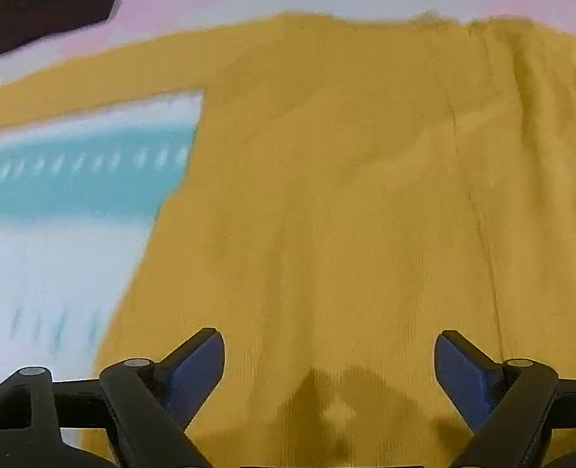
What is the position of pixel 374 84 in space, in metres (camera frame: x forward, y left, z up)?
(0.359, -0.067, 0.119)

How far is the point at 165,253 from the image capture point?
0.26 meters

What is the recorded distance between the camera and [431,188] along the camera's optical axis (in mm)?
280

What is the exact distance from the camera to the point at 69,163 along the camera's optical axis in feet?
1.05

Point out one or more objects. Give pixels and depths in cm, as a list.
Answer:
- dark folded cloth (54, 6): 53.3 cm
- sweater (368, 185): 28.4 cm

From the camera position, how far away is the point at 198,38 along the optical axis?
1.431 feet

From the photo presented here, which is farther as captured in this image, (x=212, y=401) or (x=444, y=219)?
(x=444, y=219)

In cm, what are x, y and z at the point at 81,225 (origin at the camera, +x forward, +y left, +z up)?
(27.6, 12.8, 0.5)

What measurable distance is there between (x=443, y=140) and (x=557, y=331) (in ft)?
0.51

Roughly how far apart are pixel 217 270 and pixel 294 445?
0.328ft

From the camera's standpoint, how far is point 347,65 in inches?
15.06

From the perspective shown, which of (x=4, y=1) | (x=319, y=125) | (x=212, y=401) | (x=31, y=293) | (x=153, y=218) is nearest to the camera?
(x=212, y=401)

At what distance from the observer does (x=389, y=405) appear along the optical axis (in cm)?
19.4

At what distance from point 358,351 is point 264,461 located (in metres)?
0.07

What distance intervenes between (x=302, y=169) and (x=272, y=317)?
0.355 feet

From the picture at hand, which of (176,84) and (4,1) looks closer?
(176,84)

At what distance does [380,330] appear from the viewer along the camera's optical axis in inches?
8.61

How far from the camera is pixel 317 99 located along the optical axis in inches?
13.74
